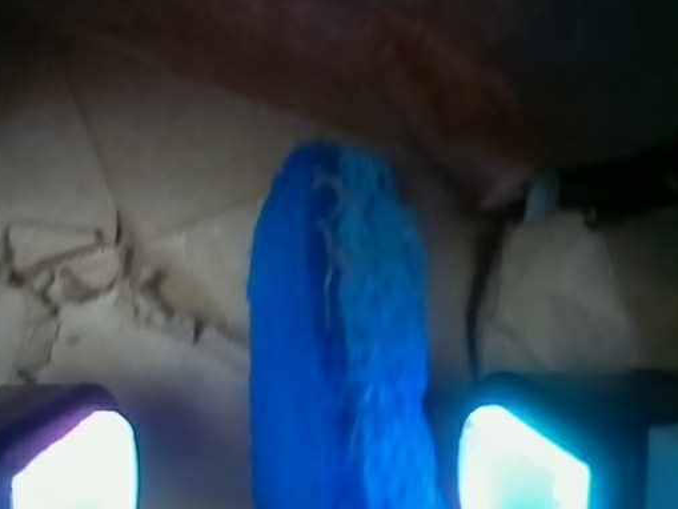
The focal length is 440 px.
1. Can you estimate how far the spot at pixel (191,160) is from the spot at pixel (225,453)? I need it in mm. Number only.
58
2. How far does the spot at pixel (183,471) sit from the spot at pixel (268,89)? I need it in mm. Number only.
78
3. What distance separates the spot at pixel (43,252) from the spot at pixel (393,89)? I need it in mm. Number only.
80
